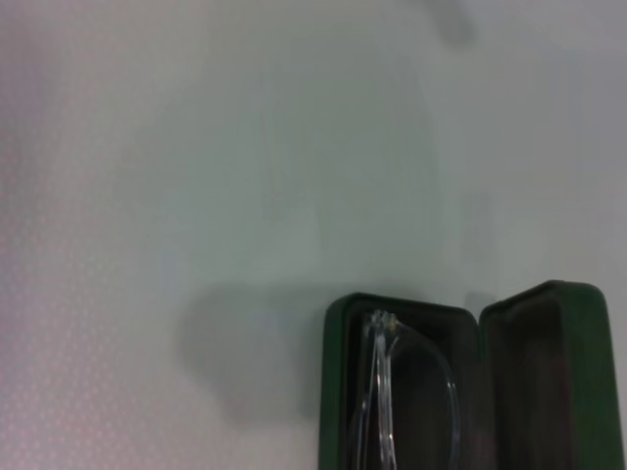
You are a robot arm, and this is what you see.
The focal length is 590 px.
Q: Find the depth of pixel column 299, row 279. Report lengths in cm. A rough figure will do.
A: Estimated at 23 centimeters.
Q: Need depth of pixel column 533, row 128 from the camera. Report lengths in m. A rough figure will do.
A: Roughly 0.32 meters.
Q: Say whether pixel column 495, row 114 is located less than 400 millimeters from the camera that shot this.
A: Yes.
